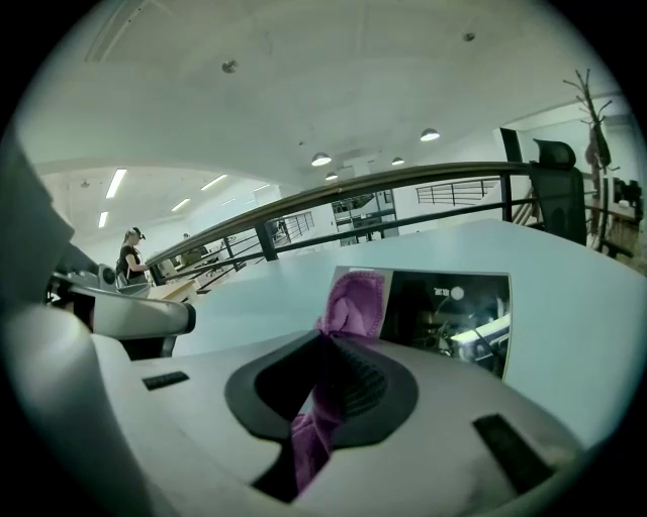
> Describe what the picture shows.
A fisheye view from a gripper shows a purple cloth at its dark jaws over a pale table with a dark printed picture on it, in a bright indoor space with railings, a chair, a coat stand and a person in the background.
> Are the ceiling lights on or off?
On
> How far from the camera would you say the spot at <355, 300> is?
approx. 0.12 meters
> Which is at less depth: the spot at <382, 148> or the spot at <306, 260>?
the spot at <306, 260>
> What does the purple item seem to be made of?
It seems to be made of soft fabric.
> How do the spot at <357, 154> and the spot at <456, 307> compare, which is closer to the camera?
the spot at <456, 307>
